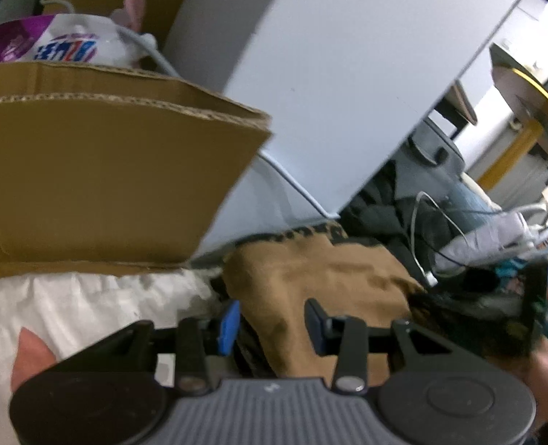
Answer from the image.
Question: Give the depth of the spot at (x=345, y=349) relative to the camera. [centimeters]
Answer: 7.2 centimeters or so.

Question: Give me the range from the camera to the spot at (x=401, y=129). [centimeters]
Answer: Close to 26.9 centimeters.

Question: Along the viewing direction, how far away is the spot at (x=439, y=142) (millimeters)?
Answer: It's 518 millimeters away.

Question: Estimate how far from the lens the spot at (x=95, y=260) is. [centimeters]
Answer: About 20.9 centimeters.

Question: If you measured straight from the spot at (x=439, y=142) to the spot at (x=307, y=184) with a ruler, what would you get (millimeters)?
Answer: Just about 453 millimeters.

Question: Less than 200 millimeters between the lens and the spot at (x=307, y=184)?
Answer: No

